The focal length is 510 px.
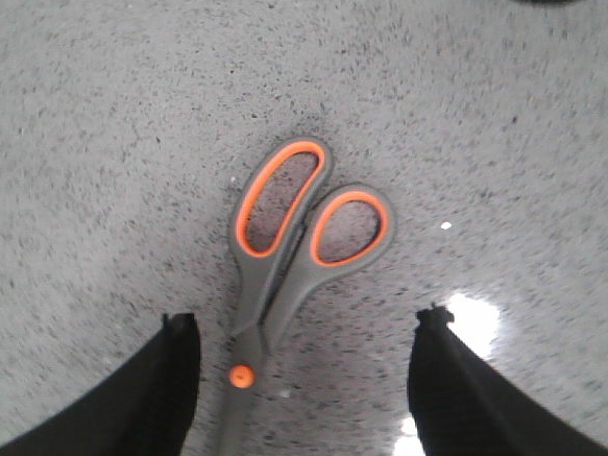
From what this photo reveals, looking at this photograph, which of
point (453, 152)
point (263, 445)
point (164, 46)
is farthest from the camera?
point (164, 46)

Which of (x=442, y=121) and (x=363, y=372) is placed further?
(x=442, y=121)

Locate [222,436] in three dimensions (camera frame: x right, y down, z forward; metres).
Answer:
(-0.038, 0.097, 0.245)

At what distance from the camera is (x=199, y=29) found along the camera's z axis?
29.4 cm

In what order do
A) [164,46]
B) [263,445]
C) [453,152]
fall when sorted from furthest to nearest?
[164,46] → [453,152] → [263,445]

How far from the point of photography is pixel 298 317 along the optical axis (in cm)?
25.8

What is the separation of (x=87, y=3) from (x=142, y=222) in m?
0.140

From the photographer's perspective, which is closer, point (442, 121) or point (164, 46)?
point (442, 121)

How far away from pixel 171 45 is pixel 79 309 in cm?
15.3

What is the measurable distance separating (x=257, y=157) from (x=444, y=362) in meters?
0.199

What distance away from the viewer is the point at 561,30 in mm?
278

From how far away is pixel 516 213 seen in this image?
260mm

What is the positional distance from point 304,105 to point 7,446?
23.6cm

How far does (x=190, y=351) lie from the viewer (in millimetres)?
104

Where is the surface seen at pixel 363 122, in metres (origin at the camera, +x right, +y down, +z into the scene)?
(0.032, -0.057, 0.276)

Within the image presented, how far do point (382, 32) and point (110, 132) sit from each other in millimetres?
161

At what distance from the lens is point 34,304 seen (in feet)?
0.876

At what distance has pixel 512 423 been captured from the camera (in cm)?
7.6

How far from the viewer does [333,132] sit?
276mm

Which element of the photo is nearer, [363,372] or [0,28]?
[363,372]

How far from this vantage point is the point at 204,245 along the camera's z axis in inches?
10.56

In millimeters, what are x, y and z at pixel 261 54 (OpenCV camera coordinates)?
(-24, -98, 288)

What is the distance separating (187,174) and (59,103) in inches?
3.37
